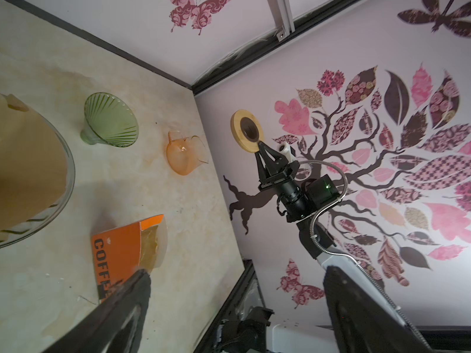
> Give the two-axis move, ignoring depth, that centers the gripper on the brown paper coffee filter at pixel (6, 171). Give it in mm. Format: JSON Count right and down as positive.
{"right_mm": -195, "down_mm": -10}
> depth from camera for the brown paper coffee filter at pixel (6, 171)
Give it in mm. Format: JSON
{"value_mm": 167}
